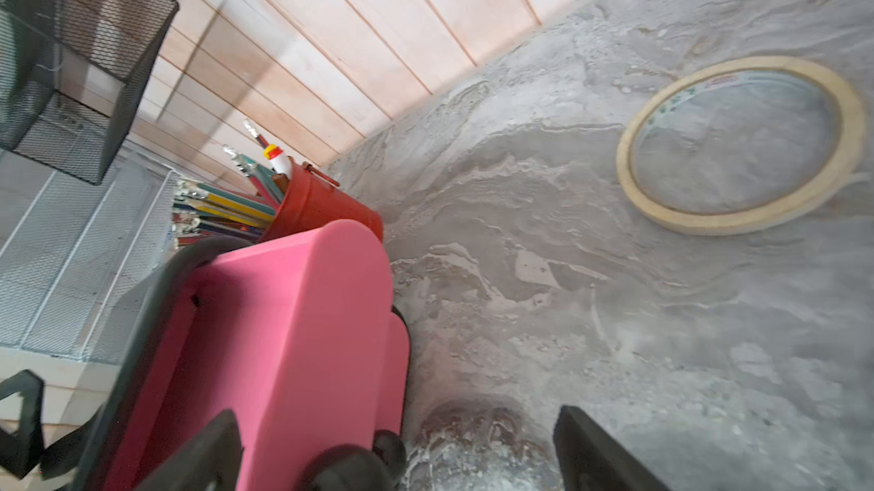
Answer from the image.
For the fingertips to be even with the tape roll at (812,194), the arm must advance 0.075 m.
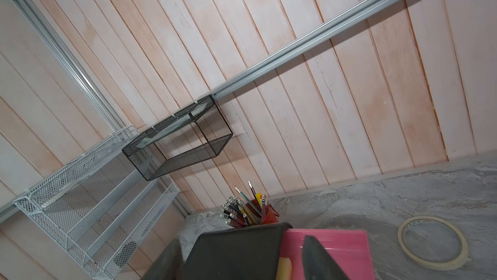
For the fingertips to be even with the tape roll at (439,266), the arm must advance 0.150 m.
